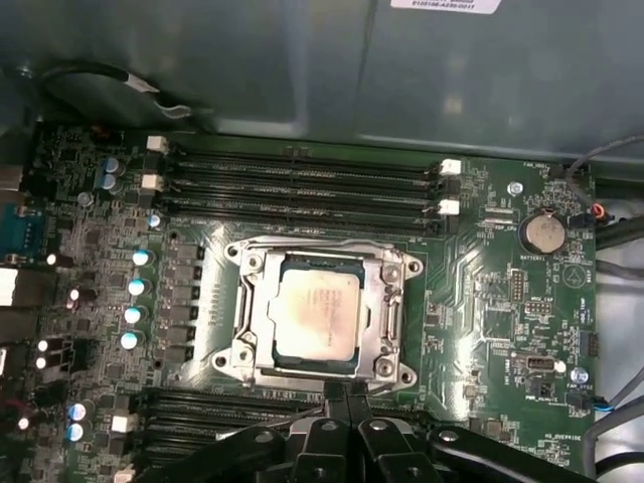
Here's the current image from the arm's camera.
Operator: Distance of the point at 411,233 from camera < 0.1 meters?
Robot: No
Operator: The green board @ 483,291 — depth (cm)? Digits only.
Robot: 20.6
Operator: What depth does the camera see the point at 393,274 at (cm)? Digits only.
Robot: 20.1
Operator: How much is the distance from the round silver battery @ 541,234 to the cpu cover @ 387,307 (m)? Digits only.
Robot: 0.088
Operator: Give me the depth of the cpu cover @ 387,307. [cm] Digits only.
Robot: 19.9
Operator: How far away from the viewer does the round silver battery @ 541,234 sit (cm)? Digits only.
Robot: 20.3
